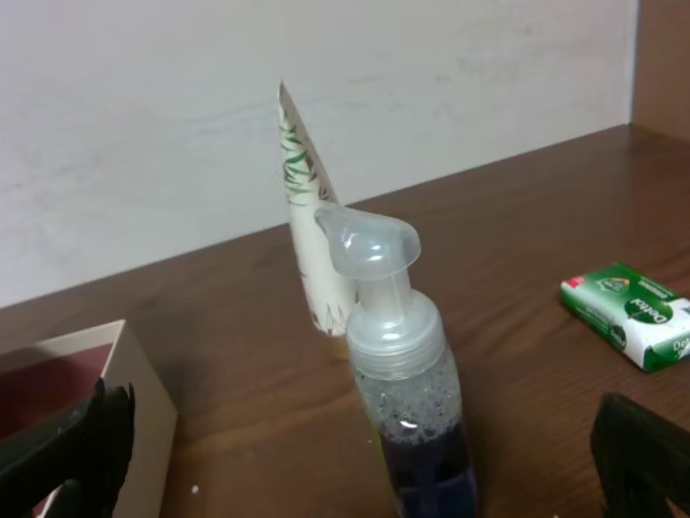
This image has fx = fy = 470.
Measured at the fingertips, my distance to the tube @ (308,229) is 23.2 centimetres.
The estimated depth of the soap @ (641,314) from the camera is 30.7 centimetres.
In the left-right direction, the soap @ (641,314) is displaced from the claw by 18.5 centimetres to the right.
